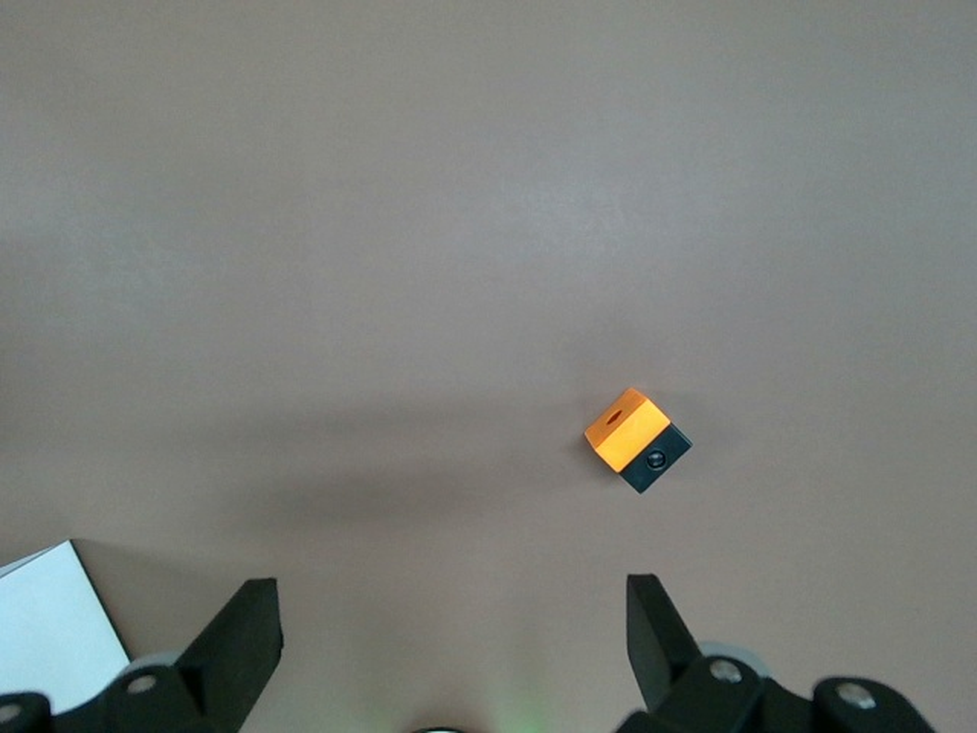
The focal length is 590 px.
Is the cube at (635, 439) still farther away than 520 millimetres along the line the tool tip is pointing?
no

can u tell if the cube at (635, 439) is left or right of gripper
right

